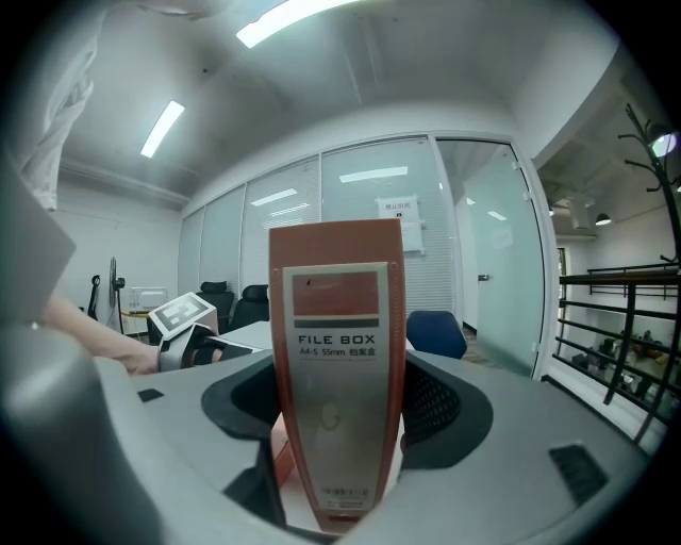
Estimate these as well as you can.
Question: Can you tell if the spot at pixel (201,324) is closer to the camera than the spot at pixel (333,216)? Answer yes or no.
Answer: yes

Question: Report the depth value at the spot at pixel (430,313).
Answer: around 958 millimetres

Question: Looking at this photo, what's the depth of the spot at pixel (349,380)?
Answer: around 79 millimetres

Question: Range to the spot at pixel (312,207)?
Answer: around 1494 millimetres

Question: what is distance of the spot at pixel (459,162) to the camera
Answer: around 1173 millimetres

Question: From the camera, how far is the spot at pixel (399,211)?
Answer: around 1225 millimetres

